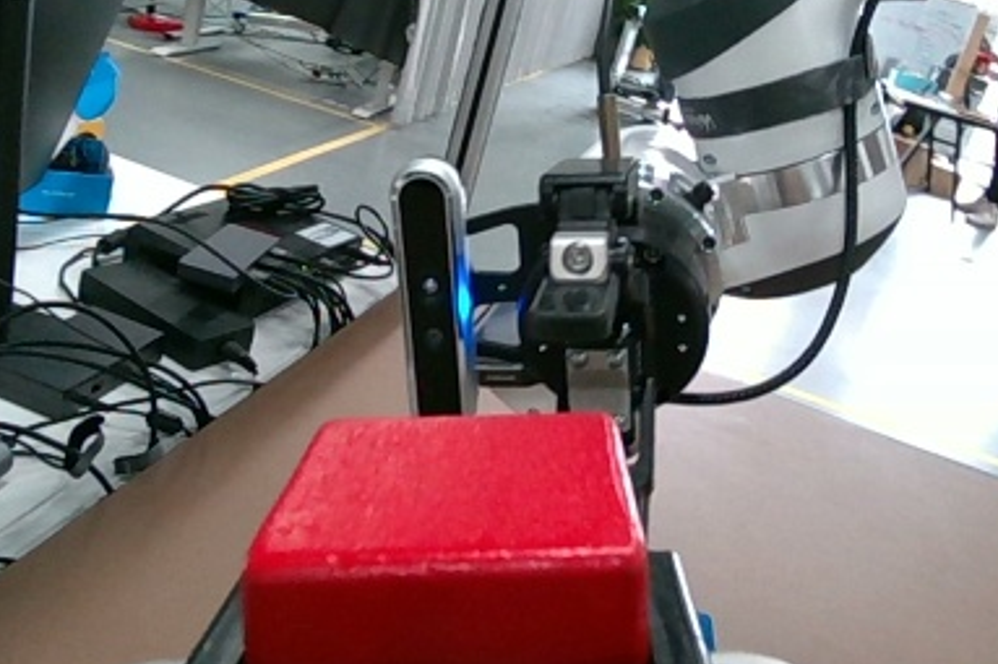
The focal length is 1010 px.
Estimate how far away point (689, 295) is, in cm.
43.2
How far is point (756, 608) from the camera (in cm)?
89.7
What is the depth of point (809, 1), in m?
0.467
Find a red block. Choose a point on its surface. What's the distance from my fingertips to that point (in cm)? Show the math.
Where the fingertips would meet: pixel (466, 606), depth ≈ 16.4 cm
Red block: pixel (449, 566), depth ≈ 12.4 cm
Ahead = object depth - fingertip depth = 12.4 - 16.4 = -4.0 cm
Right of the fingertips ≈ 0.1 cm
Down from the fingertips ≈ -2.0 cm
Total distance = √(ahead² + right² + down²) = √((-4.0)² + 0.1² + (-2.0)²) = 4.5 cm
